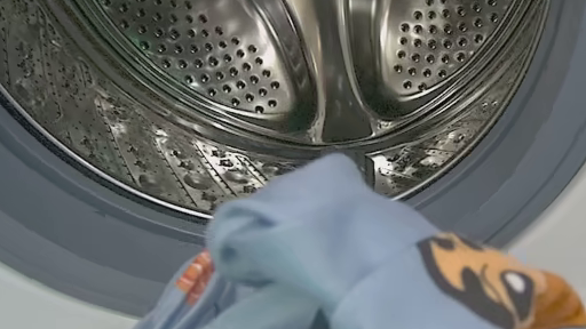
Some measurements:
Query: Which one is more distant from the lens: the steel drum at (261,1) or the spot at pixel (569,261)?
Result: The steel drum at (261,1) is further.
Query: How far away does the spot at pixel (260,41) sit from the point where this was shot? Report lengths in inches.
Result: 22.3 inches or so.
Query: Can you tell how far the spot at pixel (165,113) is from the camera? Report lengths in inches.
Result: Looks like 23.3 inches.
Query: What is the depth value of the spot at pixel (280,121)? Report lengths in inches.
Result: It's 23.8 inches away.
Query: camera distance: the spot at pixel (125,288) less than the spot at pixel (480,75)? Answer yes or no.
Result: yes
